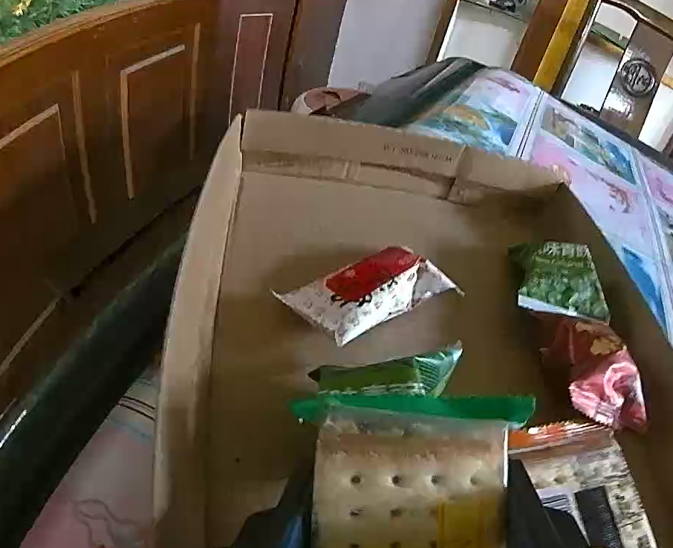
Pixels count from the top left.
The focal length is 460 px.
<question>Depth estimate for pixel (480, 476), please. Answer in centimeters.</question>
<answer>around 8.9 cm</answer>
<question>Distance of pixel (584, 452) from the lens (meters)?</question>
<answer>around 0.135 m</answer>
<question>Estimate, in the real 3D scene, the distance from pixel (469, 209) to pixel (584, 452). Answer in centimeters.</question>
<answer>around 16.8 cm</answer>
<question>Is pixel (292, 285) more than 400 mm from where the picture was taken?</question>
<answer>no</answer>
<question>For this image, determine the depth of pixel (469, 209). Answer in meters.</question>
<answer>around 0.269 m</answer>
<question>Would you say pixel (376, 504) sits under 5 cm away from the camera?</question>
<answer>no</answer>
